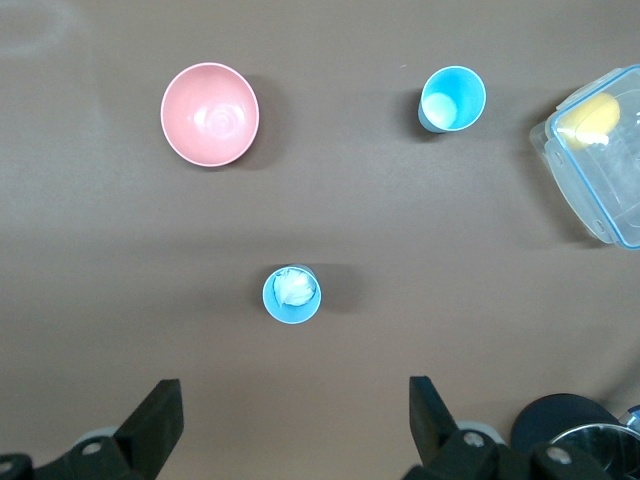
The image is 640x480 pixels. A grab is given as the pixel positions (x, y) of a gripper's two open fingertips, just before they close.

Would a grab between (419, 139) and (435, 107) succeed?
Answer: Yes

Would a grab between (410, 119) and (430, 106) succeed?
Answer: Yes

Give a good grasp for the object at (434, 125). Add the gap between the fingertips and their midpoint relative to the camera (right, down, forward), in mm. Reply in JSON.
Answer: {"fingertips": [[419, 130], [434, 116]], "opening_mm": 26, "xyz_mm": [141, -159, 519]}

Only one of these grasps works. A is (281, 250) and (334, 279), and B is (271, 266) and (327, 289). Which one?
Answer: B

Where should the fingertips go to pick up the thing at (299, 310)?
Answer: [[268, 273], [321, 302]]

